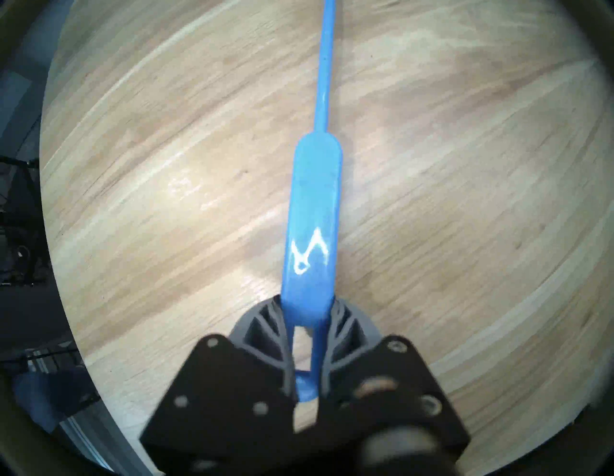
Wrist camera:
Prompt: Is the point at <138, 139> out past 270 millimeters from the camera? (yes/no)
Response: No

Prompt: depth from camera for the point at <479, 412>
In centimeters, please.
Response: 10.6 centimeters

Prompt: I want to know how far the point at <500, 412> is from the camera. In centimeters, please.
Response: 10.4 centimeters

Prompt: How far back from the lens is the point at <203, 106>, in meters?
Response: 0.132 meters

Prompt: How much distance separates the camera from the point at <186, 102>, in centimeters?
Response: 13.4 centimeters

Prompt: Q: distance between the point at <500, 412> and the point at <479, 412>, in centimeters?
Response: 1.6 centimeters

